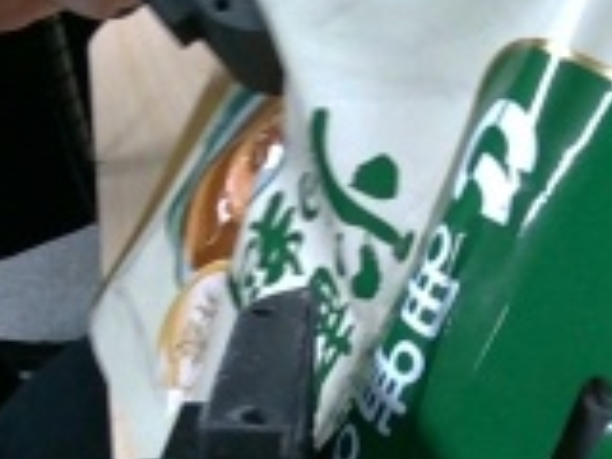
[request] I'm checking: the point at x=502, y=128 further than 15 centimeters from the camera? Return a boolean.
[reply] false
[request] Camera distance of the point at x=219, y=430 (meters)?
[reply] I'd say 0.07 meters.
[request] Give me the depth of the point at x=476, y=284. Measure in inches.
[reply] 3 inches.
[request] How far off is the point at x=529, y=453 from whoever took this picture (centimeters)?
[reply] Looks like 7 centimeters.
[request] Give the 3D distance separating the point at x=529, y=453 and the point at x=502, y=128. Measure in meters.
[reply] roughly 0.03 meters
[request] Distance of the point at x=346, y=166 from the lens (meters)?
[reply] It's roughly 0.13 meters from the lens.
